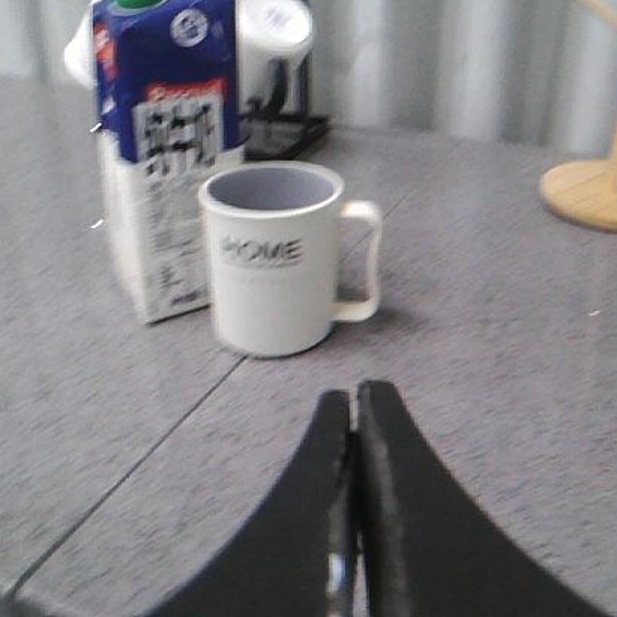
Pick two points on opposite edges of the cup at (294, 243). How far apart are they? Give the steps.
Real span ~ 11.6 cm
Edges: (285, 162), (306, 349)
Span in the image = sqrt((306 - 285)**2 + (349 - 162)**2) = 188 px
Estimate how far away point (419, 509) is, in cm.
7.8
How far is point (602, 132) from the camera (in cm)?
78.1
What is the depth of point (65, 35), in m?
1.005
